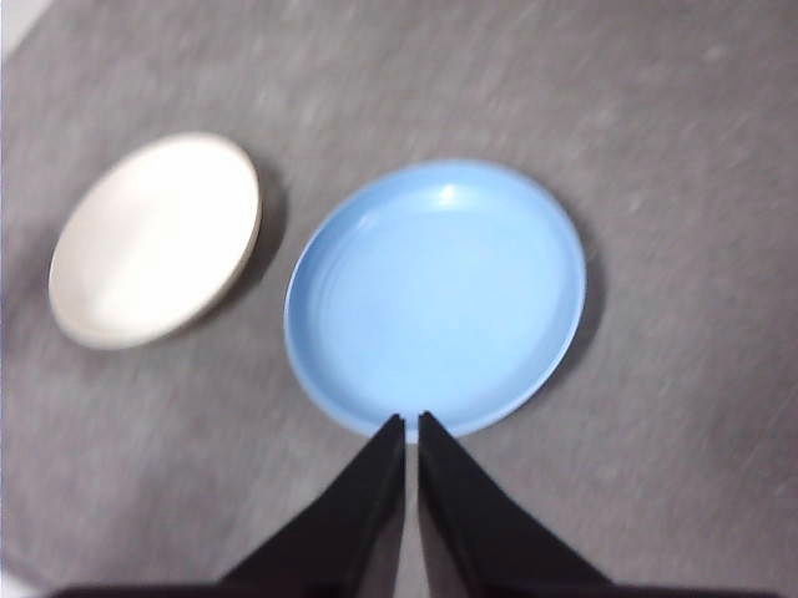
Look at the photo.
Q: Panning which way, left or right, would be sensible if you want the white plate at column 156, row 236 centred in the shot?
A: left
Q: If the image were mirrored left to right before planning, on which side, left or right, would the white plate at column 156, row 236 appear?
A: right
